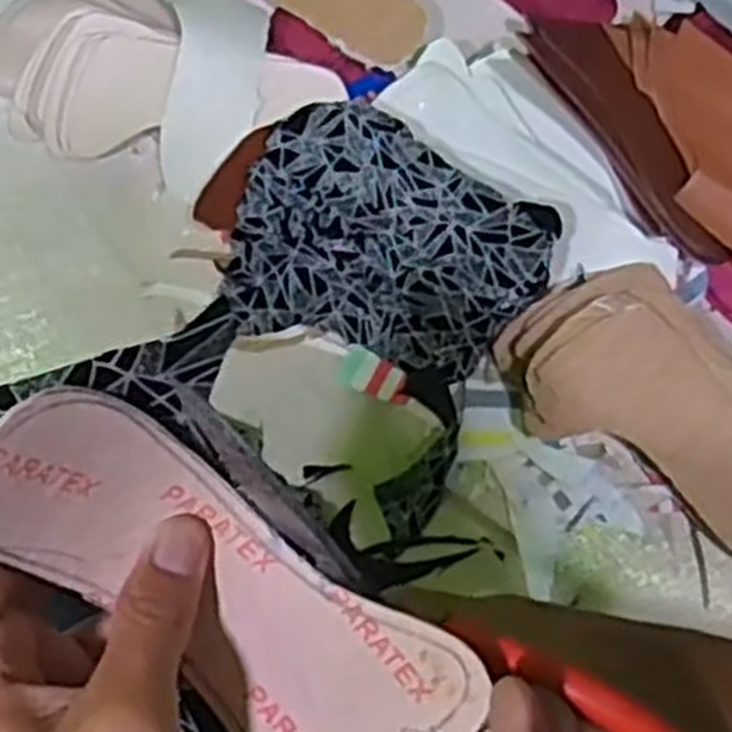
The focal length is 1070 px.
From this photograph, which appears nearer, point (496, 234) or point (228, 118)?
point (496, 234)

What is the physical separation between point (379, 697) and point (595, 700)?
0.056 meters

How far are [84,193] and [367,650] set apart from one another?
428mm

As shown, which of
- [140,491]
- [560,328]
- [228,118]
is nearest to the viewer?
[140,491]

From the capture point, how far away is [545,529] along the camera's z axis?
1.957 ft

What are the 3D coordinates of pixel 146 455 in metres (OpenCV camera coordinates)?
(-0.060, 0.024, 0.289)

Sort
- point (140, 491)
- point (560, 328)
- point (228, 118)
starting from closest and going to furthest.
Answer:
point (140, 491), point (560, 328), point (228, 118)

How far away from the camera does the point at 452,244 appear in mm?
578

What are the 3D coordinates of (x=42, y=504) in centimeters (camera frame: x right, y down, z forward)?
(-8.4, 3.6, 27.5)

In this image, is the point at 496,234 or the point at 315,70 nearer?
the point at 496,234

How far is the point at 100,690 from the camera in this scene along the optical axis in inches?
10.65

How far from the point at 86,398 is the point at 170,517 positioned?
0.166ft

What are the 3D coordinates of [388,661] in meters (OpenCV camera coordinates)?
(0.006, 0.079, 0.291)

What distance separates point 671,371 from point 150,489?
0.358m

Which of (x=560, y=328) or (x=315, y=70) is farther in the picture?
(x=315, y=70)

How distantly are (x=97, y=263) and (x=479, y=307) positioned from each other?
9.14 inches

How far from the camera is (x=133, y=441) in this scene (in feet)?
0.933

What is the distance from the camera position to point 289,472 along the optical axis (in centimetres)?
60.6

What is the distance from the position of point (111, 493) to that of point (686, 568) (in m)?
0.399

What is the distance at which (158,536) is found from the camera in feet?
0.977

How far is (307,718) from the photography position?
0.300 m

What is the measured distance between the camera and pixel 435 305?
1.925ft

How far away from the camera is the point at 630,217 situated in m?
0.601
